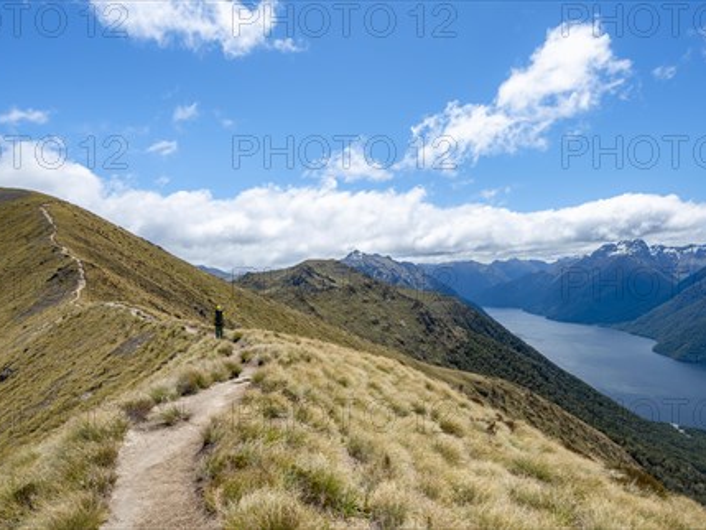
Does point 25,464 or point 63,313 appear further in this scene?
point 63,313

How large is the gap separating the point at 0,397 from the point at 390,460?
34391 mm

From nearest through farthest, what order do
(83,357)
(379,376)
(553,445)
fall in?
(553,445), (379,376), (83,357)

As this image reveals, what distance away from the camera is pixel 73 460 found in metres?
11.2

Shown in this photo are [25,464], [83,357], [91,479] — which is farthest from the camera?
[83,357]

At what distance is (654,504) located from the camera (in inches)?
462

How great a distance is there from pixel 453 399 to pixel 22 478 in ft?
49.5

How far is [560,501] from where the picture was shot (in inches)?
421

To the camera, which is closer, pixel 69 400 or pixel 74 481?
pixel 74 481

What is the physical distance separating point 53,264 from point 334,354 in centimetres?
5298

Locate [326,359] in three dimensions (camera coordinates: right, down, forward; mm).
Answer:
(-1028, 3859, 21768)

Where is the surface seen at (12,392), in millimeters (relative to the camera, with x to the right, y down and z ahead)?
(-21907, 8270, 36206)

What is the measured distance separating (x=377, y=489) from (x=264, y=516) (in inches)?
97.4

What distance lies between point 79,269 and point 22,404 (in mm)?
31056

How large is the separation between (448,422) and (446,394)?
530cm

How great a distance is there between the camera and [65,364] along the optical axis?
118 ft

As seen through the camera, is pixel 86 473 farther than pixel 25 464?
No

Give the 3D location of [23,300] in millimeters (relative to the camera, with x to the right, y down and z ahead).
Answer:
(-33524, 3656, 57264)

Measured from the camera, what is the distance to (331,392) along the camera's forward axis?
670 inches

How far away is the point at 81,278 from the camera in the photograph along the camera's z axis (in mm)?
58046

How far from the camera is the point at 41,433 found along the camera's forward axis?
2636cm

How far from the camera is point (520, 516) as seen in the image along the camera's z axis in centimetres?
928

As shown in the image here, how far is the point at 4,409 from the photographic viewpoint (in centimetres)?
3427
